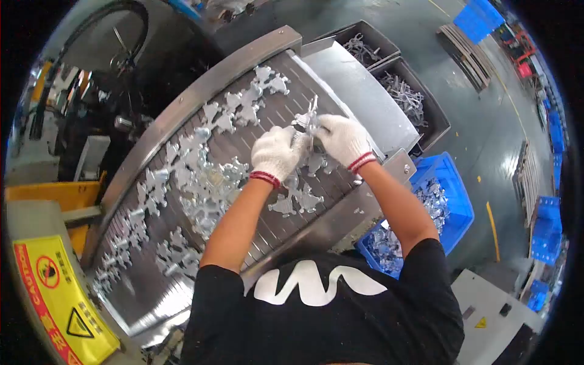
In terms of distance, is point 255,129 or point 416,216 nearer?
point 416,216

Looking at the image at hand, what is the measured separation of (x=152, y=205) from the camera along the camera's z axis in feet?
1.657

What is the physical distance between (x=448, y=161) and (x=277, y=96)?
678mm

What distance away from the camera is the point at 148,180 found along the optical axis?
1.659ft

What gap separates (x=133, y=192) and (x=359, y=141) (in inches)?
29.62

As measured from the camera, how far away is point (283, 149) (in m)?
0.394

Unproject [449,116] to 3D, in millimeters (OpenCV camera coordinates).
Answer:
(2079, -996, 1585)

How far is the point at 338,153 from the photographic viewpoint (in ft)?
1.273

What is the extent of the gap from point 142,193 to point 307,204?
569mm

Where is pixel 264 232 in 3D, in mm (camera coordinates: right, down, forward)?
(-74, 114, 530)

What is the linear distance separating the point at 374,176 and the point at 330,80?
60.1 cm

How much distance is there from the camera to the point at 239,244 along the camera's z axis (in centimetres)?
34.3

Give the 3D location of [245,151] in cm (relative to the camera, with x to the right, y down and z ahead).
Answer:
(-12.7, -11.9, 51.5)

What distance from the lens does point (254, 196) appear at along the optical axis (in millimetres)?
375

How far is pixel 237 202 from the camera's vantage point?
0.363 metres

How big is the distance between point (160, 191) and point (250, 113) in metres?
0.390

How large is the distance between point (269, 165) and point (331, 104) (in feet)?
0.948

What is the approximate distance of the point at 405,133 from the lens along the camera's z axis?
74.7 centimetres

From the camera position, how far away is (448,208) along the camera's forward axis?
656 millimetres
